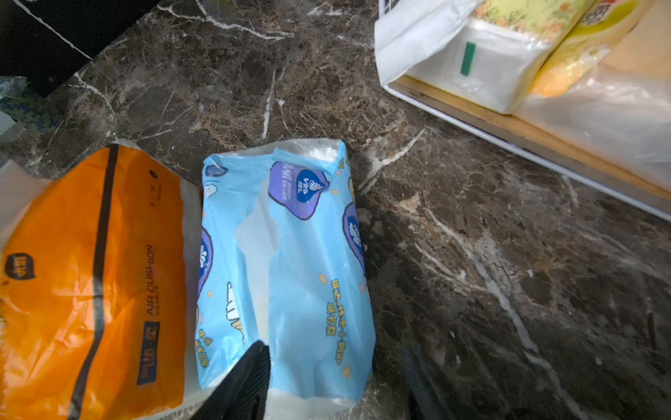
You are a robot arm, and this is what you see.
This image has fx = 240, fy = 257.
From the camera, how far is point (592, 70)?
a: 38.0 centimeters
b: 10.7 centimeters
c: 5.7 centimeters
d: 20.2 centimeters
-> b
the depth at point (122, 323)?
a: 11.2 centimeters
b: 19.7 centimeters
-> a
Not the pixel distance, the real one: how far is point (592, 70) from point (97, 386)?
a: 53.4 centimeters
b: 25.6 centimeters
-> b
Measure how far point (456, 30) and point (356, 392) are from each other.
a: 8.3 centimeters
b: 16.7 centimeters
c: 68.0 centimeters
d: 33.8 centimeters
-> b
Guess how far point (291, 202) is from the lens.
a: 4.6 centimeters
b: 13.1 centimeters
c: 7.7 centimeters
d: 2.7 centimeters
-> b
How far away from the viewer does point (54, 402) sit?
a: 36.3 centimeters
b: 9.6 centimeters
c: 18.7 centimeters
-> b
